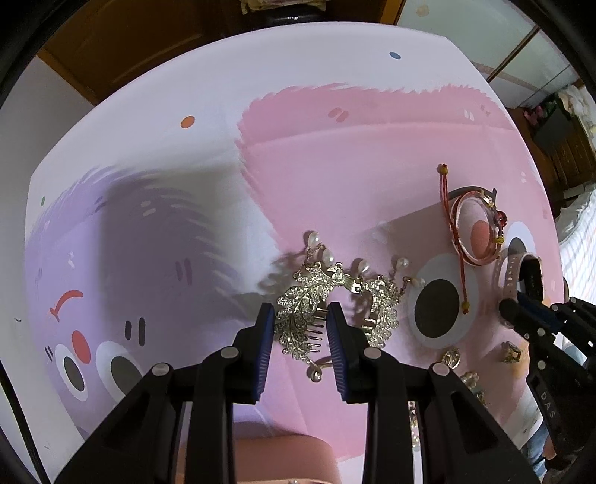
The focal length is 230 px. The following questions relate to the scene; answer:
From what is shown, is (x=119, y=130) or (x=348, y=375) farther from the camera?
(x=119, y=130)

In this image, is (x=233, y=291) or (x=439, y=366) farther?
(x=233, y=291)

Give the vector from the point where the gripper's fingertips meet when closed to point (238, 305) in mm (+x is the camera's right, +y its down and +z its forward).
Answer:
(-35, -3, 5)

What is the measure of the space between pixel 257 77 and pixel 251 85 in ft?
0.035

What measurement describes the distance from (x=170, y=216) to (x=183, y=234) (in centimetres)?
1.8

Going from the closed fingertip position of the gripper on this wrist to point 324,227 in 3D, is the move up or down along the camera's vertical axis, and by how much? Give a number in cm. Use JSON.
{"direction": "up", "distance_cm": 5.0}

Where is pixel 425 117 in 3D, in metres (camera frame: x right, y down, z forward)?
(0.110, -0.116, 0.149)

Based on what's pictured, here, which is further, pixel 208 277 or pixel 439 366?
pixel 208 277

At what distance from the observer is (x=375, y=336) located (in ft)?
0.422

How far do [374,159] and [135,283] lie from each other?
0.192 metres

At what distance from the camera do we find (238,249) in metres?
0.138

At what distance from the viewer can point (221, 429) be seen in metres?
0.045

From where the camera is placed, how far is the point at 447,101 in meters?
0.152

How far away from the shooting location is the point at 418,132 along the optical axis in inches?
5.78

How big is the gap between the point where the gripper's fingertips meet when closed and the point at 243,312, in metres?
0.033

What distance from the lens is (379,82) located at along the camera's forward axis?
15.1 cm

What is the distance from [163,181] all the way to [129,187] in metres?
0.035

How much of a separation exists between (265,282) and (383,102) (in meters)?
0.168

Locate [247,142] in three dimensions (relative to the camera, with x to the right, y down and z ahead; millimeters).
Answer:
(-34, -76, 144)

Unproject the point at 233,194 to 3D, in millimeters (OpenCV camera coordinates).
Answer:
(-41, -38, 141)

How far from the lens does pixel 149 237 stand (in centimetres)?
13.9

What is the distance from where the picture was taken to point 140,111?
14.7 cm

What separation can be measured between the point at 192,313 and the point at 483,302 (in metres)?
0.218

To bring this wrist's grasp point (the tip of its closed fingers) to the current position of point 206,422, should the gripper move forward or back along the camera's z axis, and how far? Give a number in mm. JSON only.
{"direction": "back", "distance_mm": 84}

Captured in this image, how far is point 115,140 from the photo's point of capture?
14.5 centimetres
